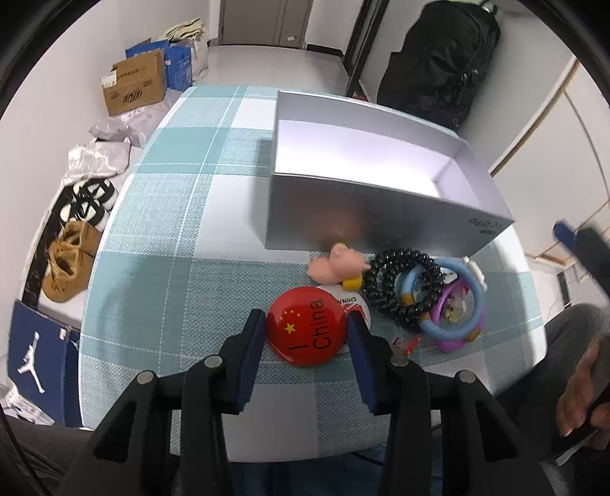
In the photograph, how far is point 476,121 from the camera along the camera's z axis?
366 millimetres

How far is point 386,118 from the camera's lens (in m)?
0.158

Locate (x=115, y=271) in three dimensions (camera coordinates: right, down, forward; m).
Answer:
(-0.123, 0.007, 0.116)

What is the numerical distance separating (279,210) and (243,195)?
62 mm

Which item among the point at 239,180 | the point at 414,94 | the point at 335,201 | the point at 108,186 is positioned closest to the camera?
the point at 335,201

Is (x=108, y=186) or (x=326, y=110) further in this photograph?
(x=108, y=186)

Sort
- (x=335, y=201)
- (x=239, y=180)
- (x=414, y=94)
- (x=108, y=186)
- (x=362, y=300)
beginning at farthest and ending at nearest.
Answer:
(x=108, y=186)
(x=414, y=94)
(x=239, y=180)
(x=362, y=300)
(x=335, y=201)

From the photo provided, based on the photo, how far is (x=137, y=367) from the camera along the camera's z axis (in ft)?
0.317

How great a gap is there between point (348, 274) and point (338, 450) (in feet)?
0.336

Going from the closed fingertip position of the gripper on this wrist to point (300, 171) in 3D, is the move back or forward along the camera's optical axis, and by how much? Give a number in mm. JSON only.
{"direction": "forward", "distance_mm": 51}

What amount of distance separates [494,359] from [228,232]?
233 millimetres

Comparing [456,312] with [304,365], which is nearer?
[304,365]

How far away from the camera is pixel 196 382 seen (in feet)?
0.207

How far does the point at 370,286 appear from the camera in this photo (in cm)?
13.9

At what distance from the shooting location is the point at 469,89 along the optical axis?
30.8 cm

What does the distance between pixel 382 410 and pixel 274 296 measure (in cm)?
8.8

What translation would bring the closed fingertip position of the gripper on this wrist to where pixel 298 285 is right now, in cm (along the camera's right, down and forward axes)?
(-0.3, -1.9, 0.8)

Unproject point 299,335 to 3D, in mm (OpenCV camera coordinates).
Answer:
(-2, 36, 108)

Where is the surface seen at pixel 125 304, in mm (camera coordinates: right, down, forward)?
(-108, 27, 110)

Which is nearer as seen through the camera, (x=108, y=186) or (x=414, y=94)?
(x=414, y=94)

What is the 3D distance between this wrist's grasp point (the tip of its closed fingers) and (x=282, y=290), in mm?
22

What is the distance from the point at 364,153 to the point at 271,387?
0.635 feet

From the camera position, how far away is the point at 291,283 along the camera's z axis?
139 millimetres

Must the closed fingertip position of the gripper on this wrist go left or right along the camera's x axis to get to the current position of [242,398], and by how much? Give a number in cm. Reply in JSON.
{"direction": "left", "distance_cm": 2.0}

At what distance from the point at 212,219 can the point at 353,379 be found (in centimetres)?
13.4

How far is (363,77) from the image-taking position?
1.059 m

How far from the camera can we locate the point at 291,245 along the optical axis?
14.4 centimetres
